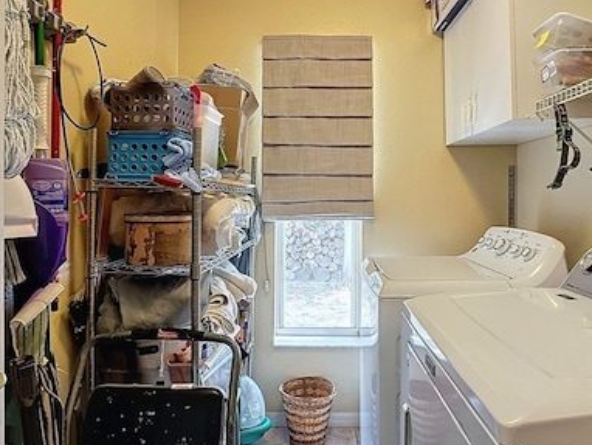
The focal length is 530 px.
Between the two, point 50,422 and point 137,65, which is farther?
point 137,65

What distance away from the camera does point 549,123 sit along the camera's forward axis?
76.9 inches

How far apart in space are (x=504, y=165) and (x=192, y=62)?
1813 millimetres

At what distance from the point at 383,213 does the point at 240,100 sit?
1076 mm

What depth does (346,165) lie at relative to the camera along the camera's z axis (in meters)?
2.82

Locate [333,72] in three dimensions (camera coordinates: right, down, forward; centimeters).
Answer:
(21, -81, 280)

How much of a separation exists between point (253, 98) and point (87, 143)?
890 mm

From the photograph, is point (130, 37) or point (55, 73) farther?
point (130, 37)

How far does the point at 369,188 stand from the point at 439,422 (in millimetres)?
1787

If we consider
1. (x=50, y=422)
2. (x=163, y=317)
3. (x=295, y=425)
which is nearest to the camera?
(x=50, y=422)

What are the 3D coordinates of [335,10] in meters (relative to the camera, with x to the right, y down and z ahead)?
(0.22, -1.17, 2.86)

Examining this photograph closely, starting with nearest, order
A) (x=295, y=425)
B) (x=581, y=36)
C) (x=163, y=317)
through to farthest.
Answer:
(x=581, y=36)
(x=163, y=317)
(x=295, y=425)

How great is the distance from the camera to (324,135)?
111 inches

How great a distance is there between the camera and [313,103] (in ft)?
9.22

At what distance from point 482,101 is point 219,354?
4.93 feet

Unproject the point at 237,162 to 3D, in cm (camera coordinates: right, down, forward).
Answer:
(-26, -27, 237)

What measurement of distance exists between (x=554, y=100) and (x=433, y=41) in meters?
1.44

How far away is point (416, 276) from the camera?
6.74 feet

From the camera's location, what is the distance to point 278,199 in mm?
2832

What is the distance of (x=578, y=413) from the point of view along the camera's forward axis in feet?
2.50

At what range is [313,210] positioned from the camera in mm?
2829

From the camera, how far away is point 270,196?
283 cm

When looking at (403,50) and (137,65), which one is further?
(403,50)
